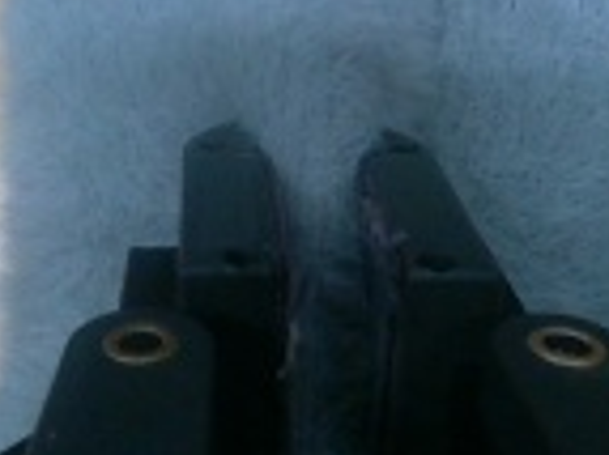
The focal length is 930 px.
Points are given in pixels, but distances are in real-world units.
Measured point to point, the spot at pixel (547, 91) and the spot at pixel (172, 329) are 2.5 in apart.
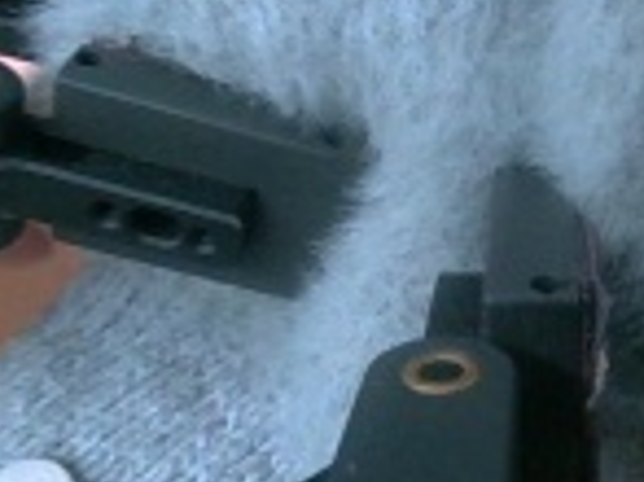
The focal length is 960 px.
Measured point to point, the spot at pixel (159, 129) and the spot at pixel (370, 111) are 0.8 in apart.
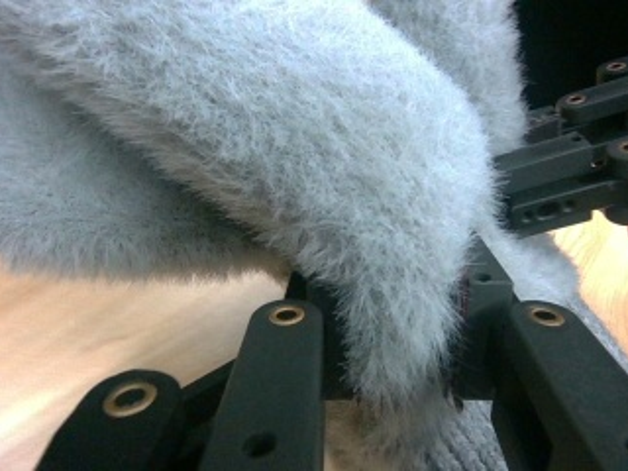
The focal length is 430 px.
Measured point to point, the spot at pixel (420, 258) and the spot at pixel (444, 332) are 0.6 in apart.
